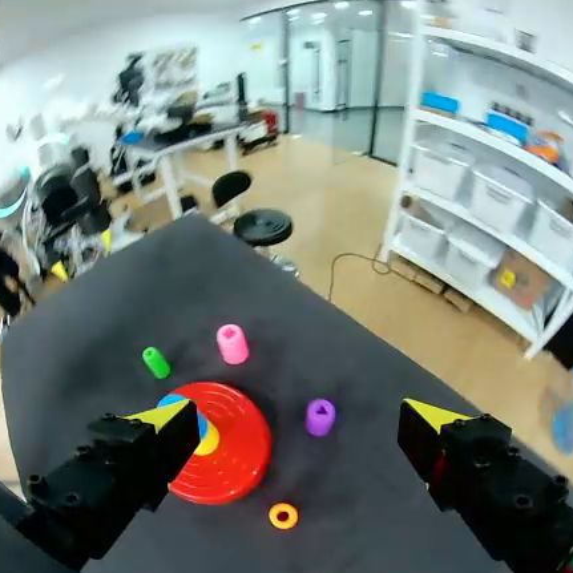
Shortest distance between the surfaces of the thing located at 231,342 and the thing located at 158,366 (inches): 3.3
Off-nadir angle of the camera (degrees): 46
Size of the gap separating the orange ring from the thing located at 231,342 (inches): 8.4
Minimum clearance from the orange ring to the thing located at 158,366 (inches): 9.7
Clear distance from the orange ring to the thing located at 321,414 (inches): 3.9
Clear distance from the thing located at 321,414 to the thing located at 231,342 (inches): 5.2
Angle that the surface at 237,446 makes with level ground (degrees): 1
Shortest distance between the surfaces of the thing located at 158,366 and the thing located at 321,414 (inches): 8.6
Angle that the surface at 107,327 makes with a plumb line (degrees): 90
